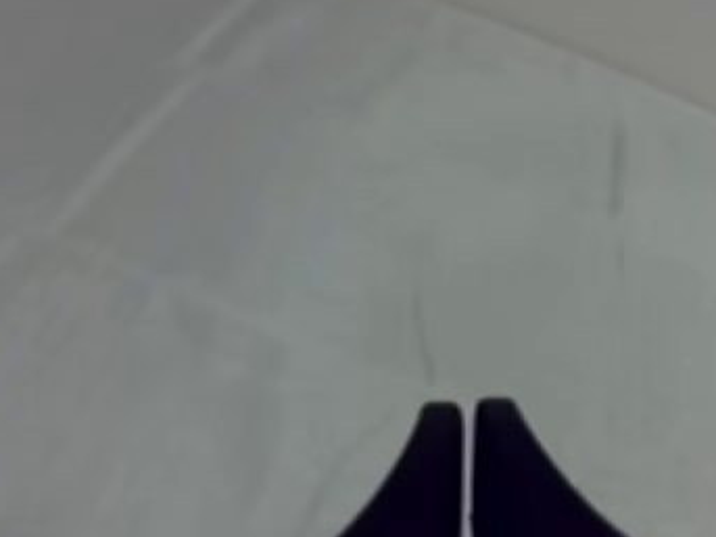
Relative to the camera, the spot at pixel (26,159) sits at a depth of 17.1 in.
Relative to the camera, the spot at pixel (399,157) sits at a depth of 19.5 in.
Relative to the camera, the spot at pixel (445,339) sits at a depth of 15.5 in.
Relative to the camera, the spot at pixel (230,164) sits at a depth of 18.2 in.
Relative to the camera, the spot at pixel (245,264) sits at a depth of 16.1 in.
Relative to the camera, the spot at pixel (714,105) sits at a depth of 24.5 in.
